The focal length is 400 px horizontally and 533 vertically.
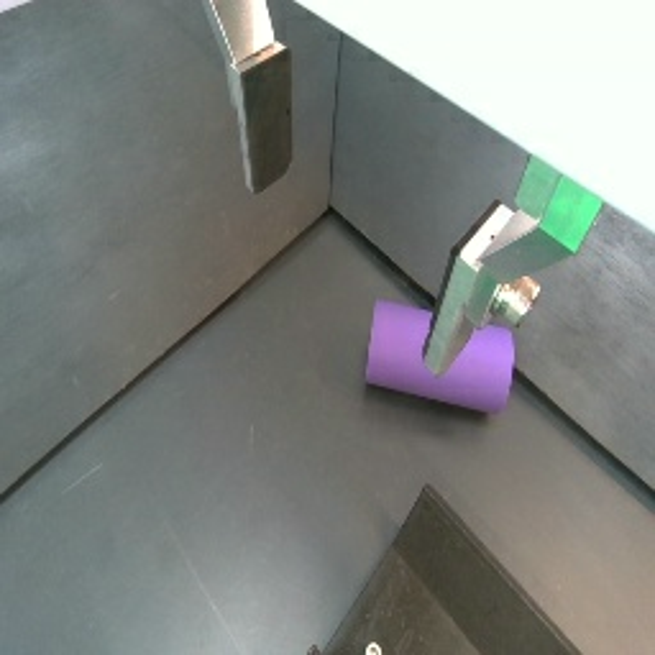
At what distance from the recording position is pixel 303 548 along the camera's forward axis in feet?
0.88

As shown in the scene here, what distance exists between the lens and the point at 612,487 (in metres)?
0.28

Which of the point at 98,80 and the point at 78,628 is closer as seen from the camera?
the point at 78,628

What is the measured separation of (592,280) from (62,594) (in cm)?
40.0

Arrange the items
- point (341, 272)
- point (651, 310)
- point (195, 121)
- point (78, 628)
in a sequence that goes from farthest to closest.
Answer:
point (341, 272) > point (195, 121) > point (651, 310) > point (78, 628)

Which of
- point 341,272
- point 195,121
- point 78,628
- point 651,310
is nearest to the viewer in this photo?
point 78,628

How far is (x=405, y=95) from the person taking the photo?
366 mm

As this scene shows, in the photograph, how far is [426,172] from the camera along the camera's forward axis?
35.6cm

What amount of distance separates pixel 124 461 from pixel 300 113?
276mm

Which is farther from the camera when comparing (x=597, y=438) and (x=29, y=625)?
(x=597, y=438)

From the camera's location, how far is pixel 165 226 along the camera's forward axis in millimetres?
324

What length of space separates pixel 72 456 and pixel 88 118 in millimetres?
189

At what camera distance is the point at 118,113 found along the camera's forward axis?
30.3 cm

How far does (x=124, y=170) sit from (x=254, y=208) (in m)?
0.11

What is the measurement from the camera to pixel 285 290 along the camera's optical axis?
14.52 inches

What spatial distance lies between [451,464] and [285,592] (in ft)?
0.45

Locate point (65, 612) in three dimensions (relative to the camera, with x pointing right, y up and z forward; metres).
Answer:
(-0.161, -0.134, 0.251)

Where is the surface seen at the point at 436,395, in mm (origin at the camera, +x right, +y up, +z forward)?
(85, -36, 293)

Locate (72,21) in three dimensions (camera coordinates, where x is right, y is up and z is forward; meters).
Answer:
(-0.177, 0.167, 0.285)

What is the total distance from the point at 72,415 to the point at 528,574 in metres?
0.33

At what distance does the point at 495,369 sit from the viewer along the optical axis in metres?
0.28

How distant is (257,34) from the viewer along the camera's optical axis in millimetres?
151

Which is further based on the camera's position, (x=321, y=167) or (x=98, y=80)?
(x=321, y=167)
